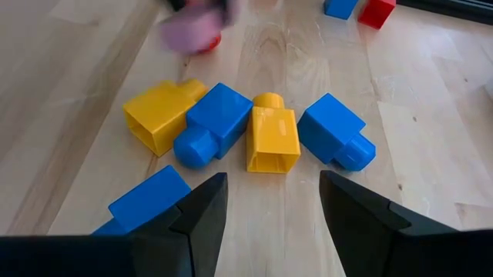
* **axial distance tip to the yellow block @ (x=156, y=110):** 6 cm
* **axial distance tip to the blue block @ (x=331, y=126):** 7 cm
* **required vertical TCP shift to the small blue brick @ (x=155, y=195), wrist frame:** down by 2 cm
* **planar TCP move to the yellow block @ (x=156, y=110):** left by 7 cm, then up by 2 cm
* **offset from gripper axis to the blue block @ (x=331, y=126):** right by 5 cm, then up by 0 cm
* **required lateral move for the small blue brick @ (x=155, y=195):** left
